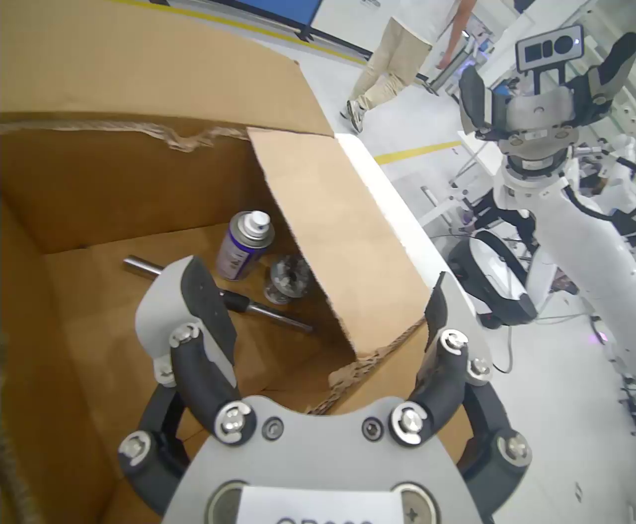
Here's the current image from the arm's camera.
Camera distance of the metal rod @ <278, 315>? 0.300m
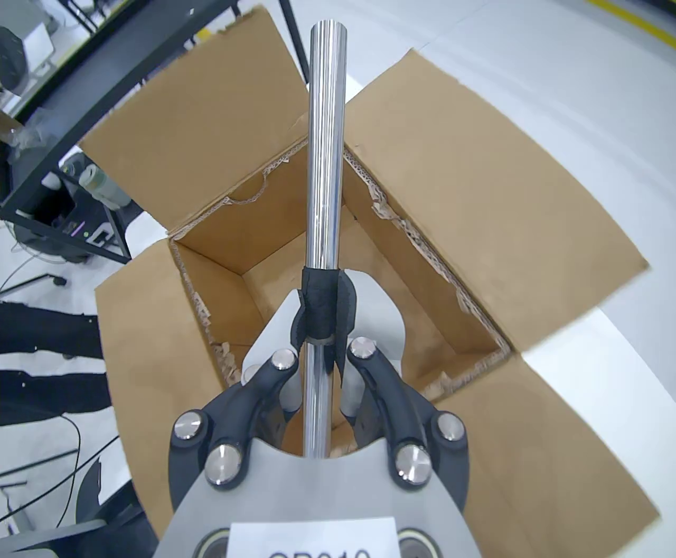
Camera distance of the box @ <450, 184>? 0.228m
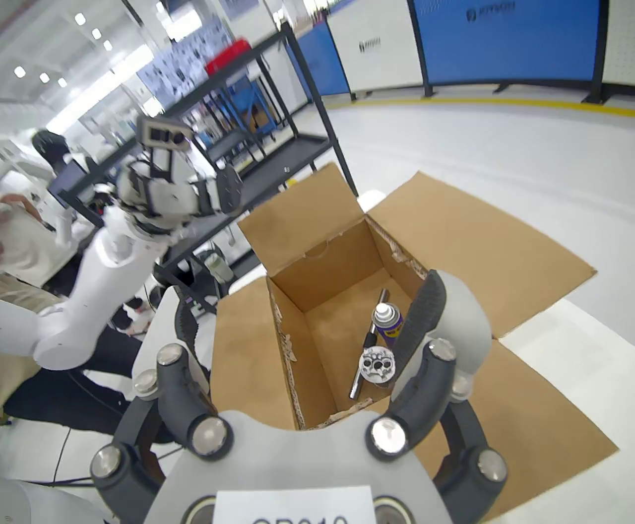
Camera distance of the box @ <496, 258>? 0.271m
